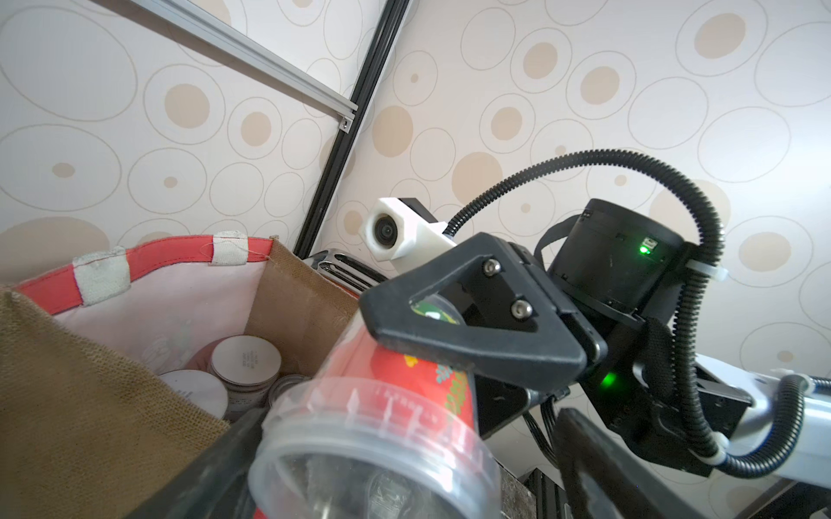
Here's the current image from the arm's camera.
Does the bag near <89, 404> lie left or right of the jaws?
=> From what I can see, left.
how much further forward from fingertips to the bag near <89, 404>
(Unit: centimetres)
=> Still 5.5 centimetres.
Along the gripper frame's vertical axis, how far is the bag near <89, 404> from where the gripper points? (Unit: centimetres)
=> Move the gripper 6.3 centimetres down.
